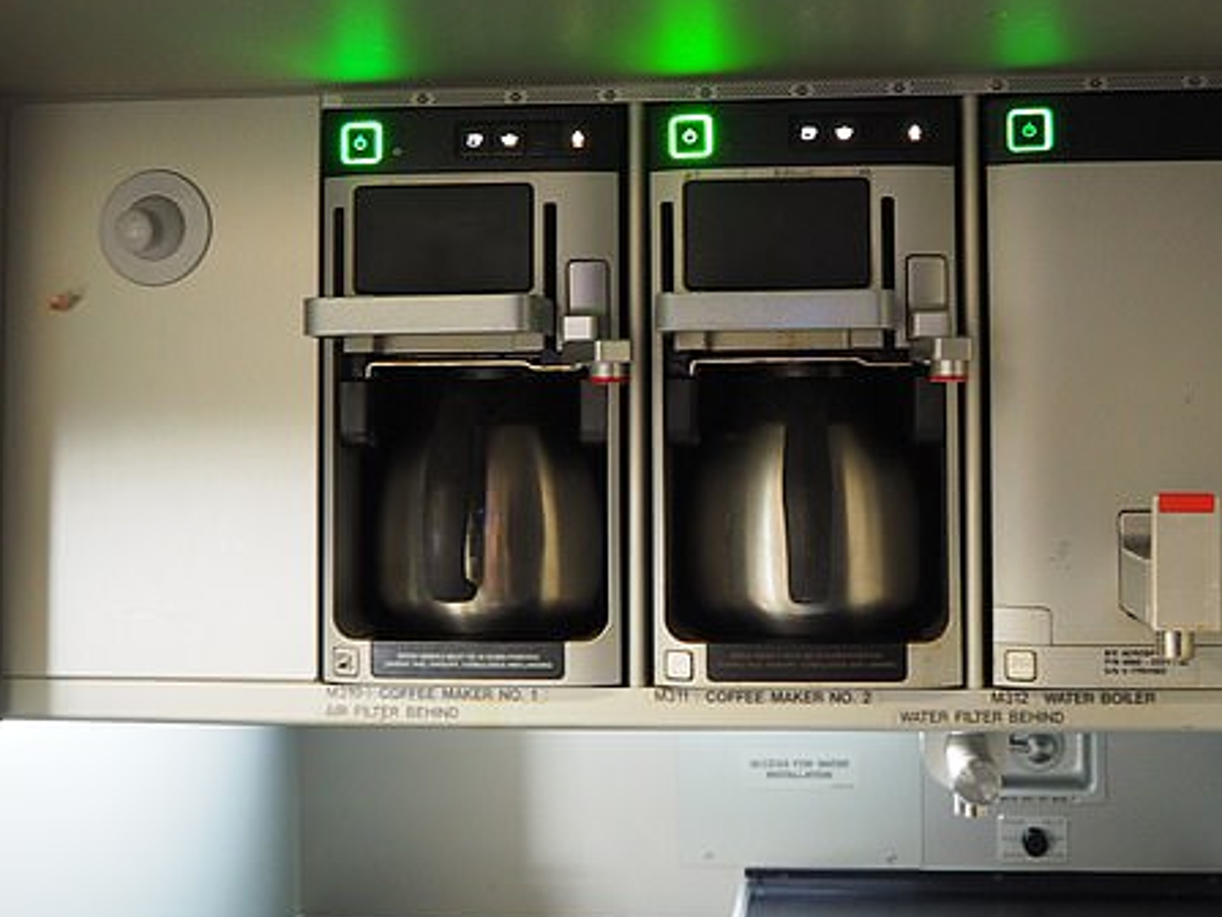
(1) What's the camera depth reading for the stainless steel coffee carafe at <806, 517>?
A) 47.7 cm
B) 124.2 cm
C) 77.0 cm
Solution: C
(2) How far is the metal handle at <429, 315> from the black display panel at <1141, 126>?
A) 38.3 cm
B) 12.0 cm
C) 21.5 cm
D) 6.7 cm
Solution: A
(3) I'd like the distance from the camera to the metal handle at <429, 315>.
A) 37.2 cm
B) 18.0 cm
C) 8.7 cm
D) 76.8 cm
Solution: D
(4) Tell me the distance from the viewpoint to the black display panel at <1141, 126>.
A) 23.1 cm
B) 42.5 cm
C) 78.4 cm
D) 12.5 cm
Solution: C
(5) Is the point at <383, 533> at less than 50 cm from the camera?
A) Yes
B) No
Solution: B
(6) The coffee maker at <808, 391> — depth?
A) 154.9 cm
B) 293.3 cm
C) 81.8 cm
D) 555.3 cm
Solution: C
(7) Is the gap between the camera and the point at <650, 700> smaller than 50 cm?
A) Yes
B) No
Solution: B
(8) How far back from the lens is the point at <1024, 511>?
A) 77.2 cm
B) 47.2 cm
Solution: A
